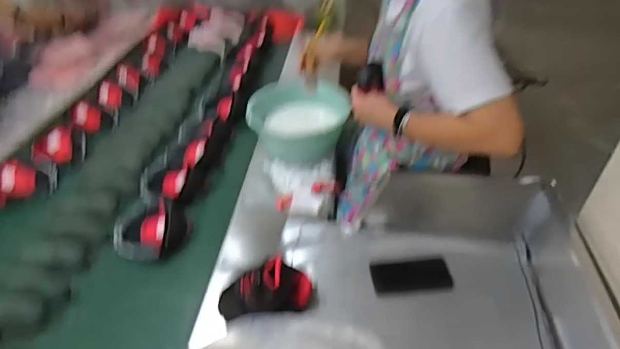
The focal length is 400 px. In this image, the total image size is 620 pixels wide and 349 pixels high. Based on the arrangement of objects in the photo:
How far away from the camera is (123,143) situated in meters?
1.270

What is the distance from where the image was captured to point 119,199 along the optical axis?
110.4 centimetres

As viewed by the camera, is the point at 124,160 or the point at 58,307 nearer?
the point at 58,307

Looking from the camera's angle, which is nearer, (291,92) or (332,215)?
(332,215)

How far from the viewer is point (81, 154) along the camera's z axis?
4.091ft

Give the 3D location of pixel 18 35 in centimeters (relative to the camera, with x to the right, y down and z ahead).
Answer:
(-126.0, -60.2, 173.6)

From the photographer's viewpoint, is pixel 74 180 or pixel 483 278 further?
pixel 74 180

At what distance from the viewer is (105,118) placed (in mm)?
1422

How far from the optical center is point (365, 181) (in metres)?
1.022

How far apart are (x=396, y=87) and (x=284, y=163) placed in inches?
18.38

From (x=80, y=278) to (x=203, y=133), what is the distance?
22.17 inches

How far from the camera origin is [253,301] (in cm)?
76.7

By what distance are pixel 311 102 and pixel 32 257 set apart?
88.0cm

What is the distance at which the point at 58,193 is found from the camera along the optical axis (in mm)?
1142

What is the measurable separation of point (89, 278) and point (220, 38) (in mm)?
1359

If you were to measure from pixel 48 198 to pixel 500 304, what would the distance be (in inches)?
46.40

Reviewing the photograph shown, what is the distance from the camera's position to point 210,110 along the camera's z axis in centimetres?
144.3

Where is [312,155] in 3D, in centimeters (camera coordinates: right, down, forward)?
(0.7, -5.7, 119.5)

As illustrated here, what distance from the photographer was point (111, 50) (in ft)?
5.856

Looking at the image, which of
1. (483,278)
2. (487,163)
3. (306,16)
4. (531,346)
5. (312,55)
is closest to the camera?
(531,346)

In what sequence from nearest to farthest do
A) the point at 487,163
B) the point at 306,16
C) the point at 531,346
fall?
the point at 531,346, the point at 487,163, the point at 306,16

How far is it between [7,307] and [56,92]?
0.969m

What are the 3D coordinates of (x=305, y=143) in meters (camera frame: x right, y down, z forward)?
(-0.013, -0.093, 1.208)
